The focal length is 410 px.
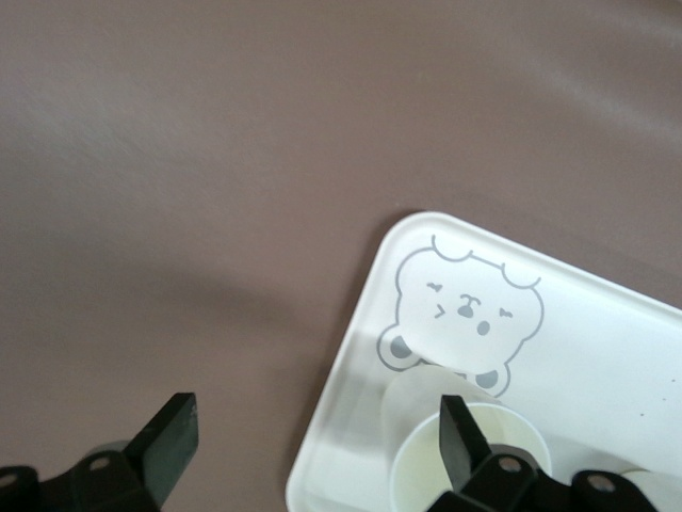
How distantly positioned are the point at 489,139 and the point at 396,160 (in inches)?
2.42

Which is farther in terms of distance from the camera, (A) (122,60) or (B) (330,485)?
(B) (330,485)

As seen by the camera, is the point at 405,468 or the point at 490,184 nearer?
the point at 405,468

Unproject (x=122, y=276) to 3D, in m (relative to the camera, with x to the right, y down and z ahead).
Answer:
(-0.137, 0.010, 0.252)

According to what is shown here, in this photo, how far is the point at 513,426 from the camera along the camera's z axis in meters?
0.194

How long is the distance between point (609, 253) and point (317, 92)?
0.717ft

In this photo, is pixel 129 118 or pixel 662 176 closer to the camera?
pixel 129 118

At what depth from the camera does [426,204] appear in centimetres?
26.3

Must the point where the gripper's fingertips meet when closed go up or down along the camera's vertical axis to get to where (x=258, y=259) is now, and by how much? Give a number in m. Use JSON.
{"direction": "up", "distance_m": 0.063}

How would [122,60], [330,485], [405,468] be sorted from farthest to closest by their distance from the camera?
[330,485] → [122,60] → [405,468]

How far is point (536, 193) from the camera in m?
0.267

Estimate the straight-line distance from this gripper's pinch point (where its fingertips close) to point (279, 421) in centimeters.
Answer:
11.5

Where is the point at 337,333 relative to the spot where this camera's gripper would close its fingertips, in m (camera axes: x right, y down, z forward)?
(0.006, -0.016, 0.101)

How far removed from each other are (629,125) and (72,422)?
40.5cm

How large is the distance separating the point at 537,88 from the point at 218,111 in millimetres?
201

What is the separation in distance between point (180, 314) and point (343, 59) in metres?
0.187

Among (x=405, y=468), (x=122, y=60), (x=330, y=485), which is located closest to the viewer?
(x=405, y=468)

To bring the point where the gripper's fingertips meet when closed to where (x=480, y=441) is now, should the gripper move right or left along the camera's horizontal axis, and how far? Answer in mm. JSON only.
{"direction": "right", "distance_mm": 49}

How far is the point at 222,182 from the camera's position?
0.829ft

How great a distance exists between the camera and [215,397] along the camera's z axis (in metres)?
0.262

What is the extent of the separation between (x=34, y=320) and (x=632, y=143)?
1.301 ft

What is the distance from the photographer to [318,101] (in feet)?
0.830

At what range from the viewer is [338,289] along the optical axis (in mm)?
263

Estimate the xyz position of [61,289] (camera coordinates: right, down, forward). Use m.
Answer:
(-0.173, 0.018, 0.250)

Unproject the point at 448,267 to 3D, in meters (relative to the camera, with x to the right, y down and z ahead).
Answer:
(0.066, 0.004, 0.263)

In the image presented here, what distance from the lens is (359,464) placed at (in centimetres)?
26.9

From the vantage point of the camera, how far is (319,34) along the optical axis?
0.250m
